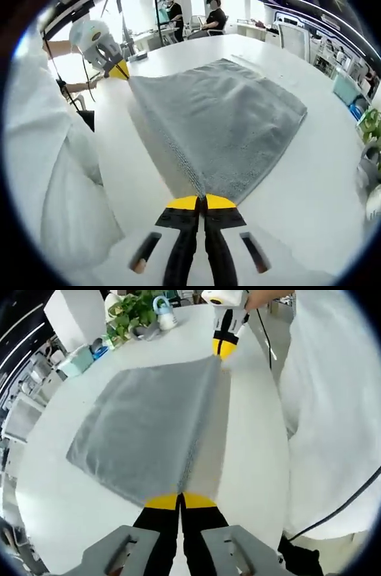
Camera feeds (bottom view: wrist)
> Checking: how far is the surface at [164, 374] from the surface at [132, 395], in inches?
approx. 3.9 inches
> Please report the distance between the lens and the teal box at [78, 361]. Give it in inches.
approx. 19.1 inches
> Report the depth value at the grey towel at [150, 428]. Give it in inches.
approx. 10.0 inches
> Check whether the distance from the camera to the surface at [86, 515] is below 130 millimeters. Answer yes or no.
no
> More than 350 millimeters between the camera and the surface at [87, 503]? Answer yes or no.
no
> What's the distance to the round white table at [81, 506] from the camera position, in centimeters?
approx. 19.0 centimeters
